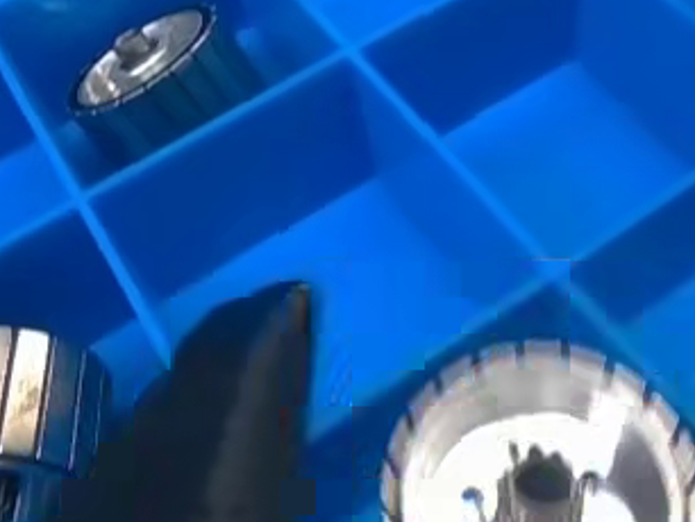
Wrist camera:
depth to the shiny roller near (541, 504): 10.5 centimetres
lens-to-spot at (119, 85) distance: 17.9 centimetres
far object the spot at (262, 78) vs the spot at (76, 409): the spot at (262, 78)
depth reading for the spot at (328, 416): 12.4 centimetres
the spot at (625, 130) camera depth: 17.6 centimetres
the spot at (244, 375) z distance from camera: 8.3 centimetres
